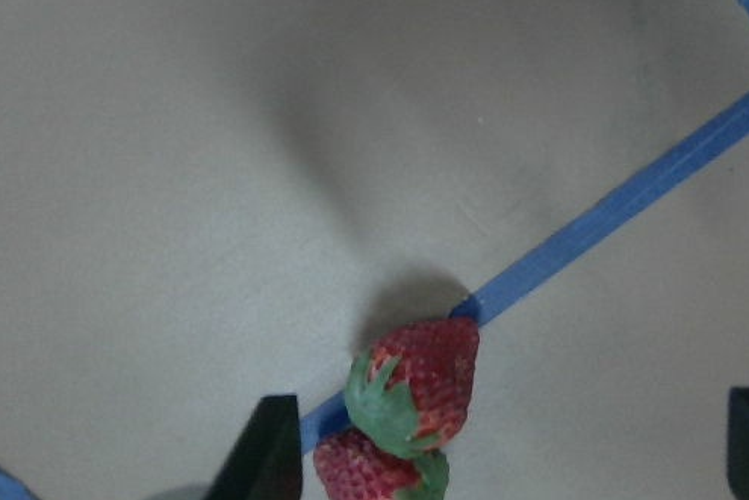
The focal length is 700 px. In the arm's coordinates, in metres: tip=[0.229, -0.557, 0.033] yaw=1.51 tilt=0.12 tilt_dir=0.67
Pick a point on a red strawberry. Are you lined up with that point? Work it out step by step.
Red strawberry: at (409, 387)
Going straight down, the gripper lands at: (490, 335)
Error right in the picture ~ -0.022 m
Error up in the picture ~ 0.002 m
Picture right, in the arm's axes = (cos(yaw), sin(yaw)) = (cos(1.51), sin(1.51)) = (0.061, 0.998)
Picture up, in the arm's axes = (-sin(yaw), cos(yaw)) = (-0.998, 0.061)
Move = error right * picture right + error up * picture up = -0.022 * (0.061, 0.998) + 0.002 * (-0.998, 0.061) = (-0.003, -0.022) m
New position = tip + move = (0.229, -0.557) + (-0.003, -0.022) = (0.226, -0.579) m
Distance to move = sqrt((-0.003)**2 + (-0.022)**2) = 0.022 m
Lined up (within 0.02 m)? 0.022 >= 0.02, so no
